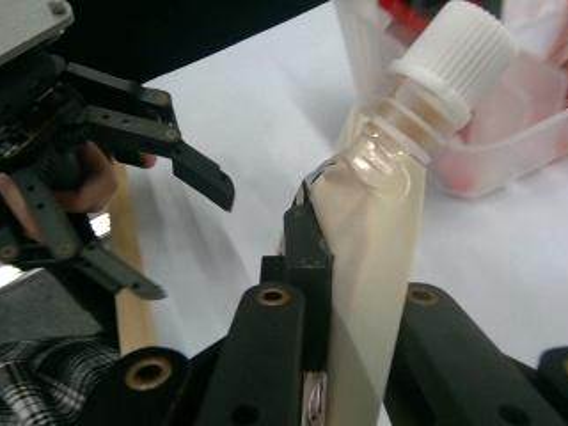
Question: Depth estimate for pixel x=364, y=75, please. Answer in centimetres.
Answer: roughly 25.5 cm

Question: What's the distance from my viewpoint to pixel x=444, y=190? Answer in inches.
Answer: roughly 9.0 in

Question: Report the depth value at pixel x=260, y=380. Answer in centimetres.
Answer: roughly 5.3 cm

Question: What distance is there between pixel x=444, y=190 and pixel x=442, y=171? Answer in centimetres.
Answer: roughly 2.0 cm

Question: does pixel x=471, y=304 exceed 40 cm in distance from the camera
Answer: no

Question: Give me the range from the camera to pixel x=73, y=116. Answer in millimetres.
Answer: roughly 195 mm

